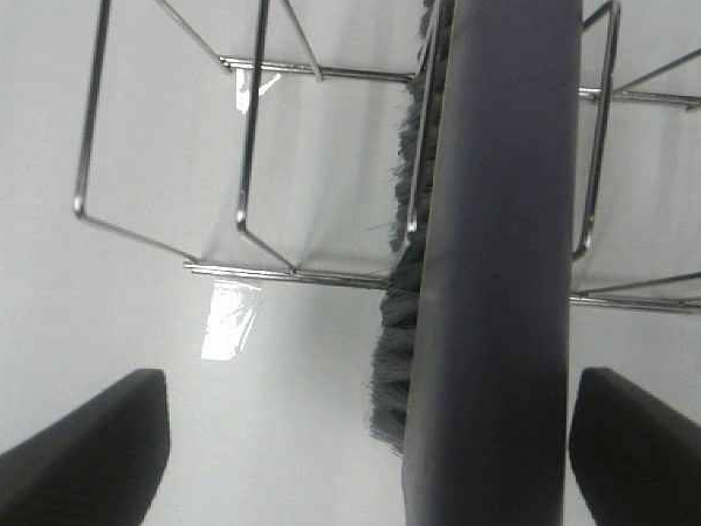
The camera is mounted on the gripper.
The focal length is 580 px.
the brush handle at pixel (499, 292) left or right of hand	right
